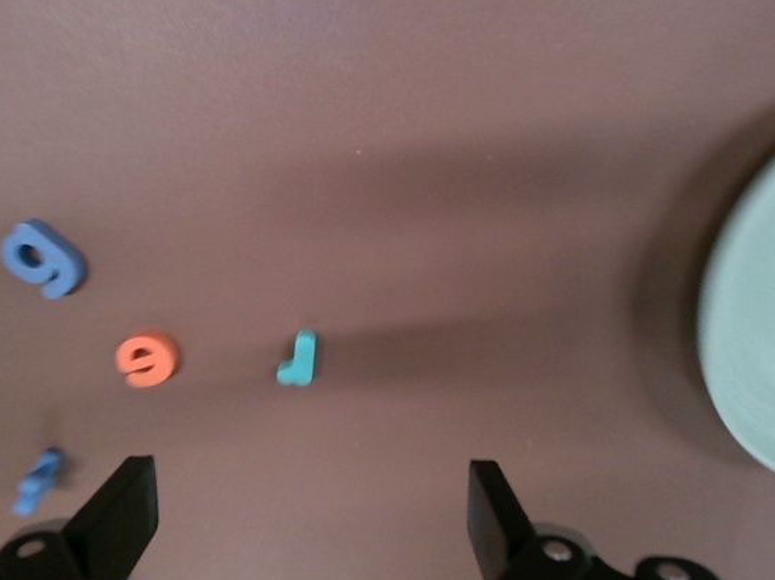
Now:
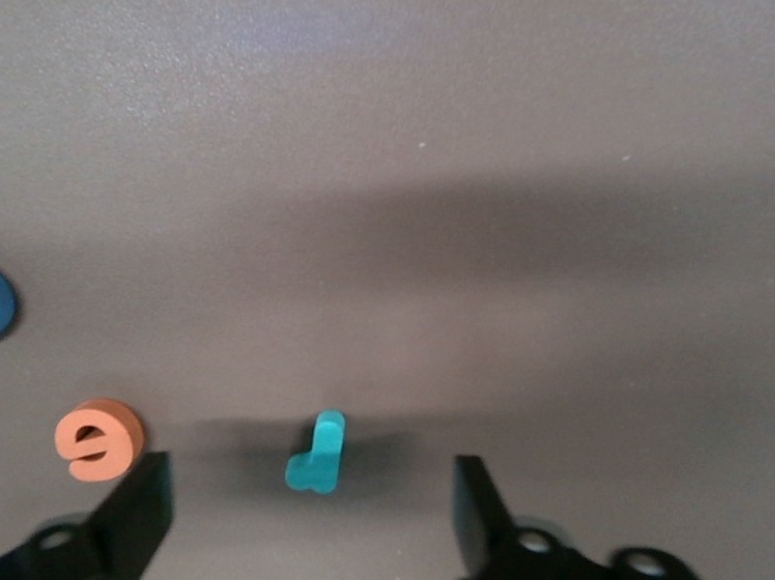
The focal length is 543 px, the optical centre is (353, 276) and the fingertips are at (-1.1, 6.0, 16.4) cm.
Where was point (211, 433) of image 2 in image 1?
[225, 348]
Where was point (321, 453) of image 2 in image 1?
[300, 359]
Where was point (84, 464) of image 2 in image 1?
[137, 375]
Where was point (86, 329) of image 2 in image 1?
[135, 281]
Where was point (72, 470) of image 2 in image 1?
[129, 380]
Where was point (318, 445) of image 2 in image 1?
[298, 354]
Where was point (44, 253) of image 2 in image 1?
[104, 230]
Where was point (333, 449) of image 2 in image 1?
[309, 356]
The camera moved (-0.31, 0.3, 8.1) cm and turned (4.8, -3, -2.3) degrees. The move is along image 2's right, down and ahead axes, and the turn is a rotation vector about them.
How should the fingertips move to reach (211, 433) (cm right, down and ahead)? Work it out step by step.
Same point in image 1: (225, 348)
Lens distortion: small
Without the rotation = (225, 348) rotated by (-4.8, 3, 2.3) degrees = (249, 389)
Shift in y = 389 - 433 = -44 px
Pixels from centre = 389 - 276 = 113 px
Depth = (focal length × move down - pixels from centre × move ahead) / shift = (543 × 0.3 - 113 × 8.1) / (-44) = (162.9 - 915.3) / (-44) = -752.4 / (-44) = 17.1 cm
Right of the camera = (x - centre x) × depth / focal length = (211 - 353) × 17.1 / 543 = -4.5 cm
Down from the camera = (y - centre y) × depth / focal length = (433 - 276) × 17.1 / 543 = 4.9 cm
Offset = (right, down, depth) - fingertips = (-4.5, 4.9, 17.1) - (-1.1, 6.0, 16.4) = (-3.4, -1.1, 0.7) cm
Would the fingertips close on that exact spot? maybe
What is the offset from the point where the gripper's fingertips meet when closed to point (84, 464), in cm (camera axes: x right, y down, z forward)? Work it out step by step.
Same point in image 1: (137, 375)
Lens distortion: small
Without the rotation = (137, 375) rotated by (-4.8, 3, 2.3) degrees = (161, 412)
Shift in x = 161 - 84 = 77 px
Pixels from centre = 161 - 353 = -192 px
Depth = (focal length × move right - pixels from centre × move ahead) / shift = (543 × (-0.31) - (-192) × 8.1) / 77 = (-168.33 - (-1555.2)) / 77 = 1386.87 / 77 = 18.0 cm
Right of the camera = (x - centre x) × depth / focal length = (84 - 353) × 18.0 / 543 = -8.9 cm
Down from the camera = (y - centre y) × depth / focal length = (464 - 276) × 18.0 / 543 = 6.2 cm
Offset = (right, down, depth) - fingertips = (-8.9, 6.2, 18.0) - (-1.1, 6.0, 16.4) = (-7.8, 0.2, 1.6) cm
Would the fingertips close on that exact spot? no
